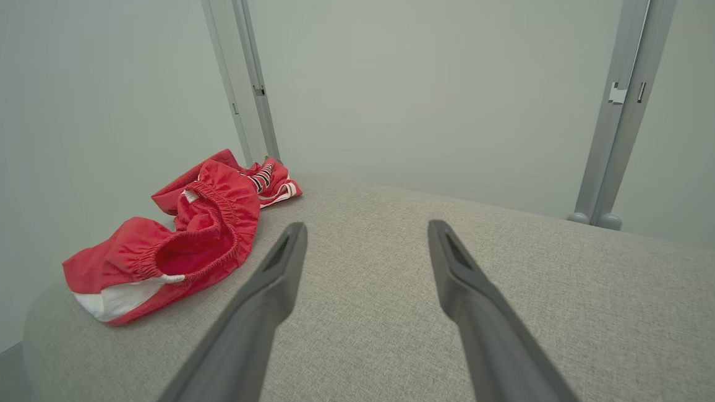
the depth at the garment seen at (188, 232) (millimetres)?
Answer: 304
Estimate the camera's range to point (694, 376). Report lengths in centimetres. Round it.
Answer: 19
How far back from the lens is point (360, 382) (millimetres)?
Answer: 213
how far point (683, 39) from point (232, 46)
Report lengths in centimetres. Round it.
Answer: 103
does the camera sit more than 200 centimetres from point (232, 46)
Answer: Nope
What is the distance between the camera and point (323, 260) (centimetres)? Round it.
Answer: 34
